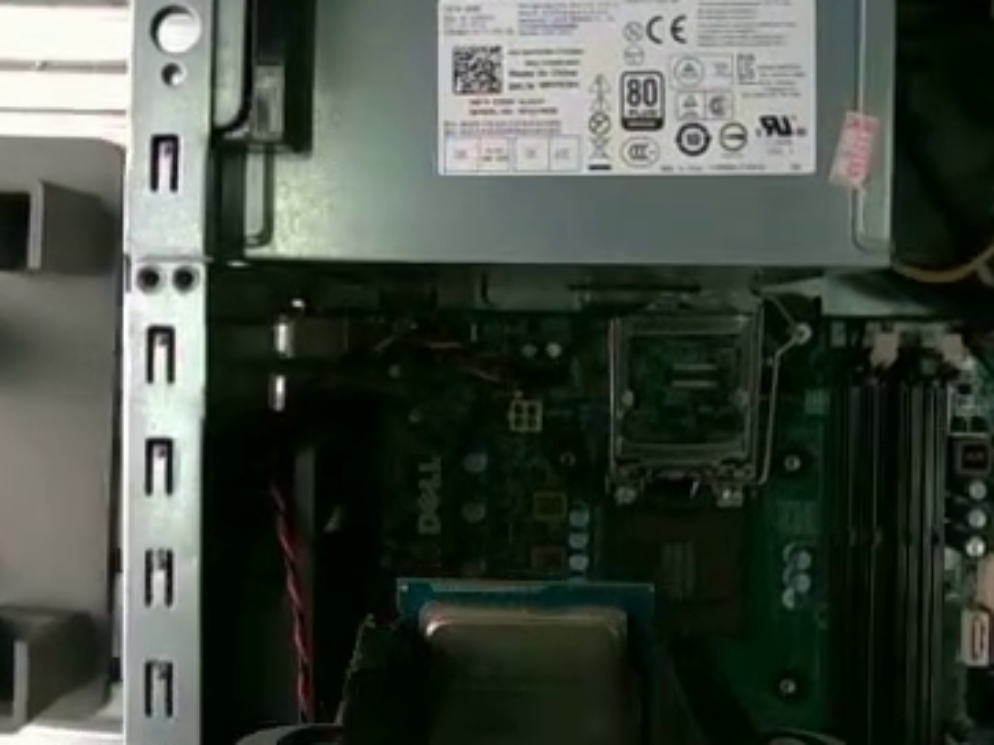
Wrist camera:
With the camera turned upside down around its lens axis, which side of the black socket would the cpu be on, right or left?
Right.

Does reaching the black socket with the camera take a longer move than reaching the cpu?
Yes.

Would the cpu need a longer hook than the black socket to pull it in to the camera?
No.

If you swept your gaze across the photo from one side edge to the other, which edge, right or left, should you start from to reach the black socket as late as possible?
Left.

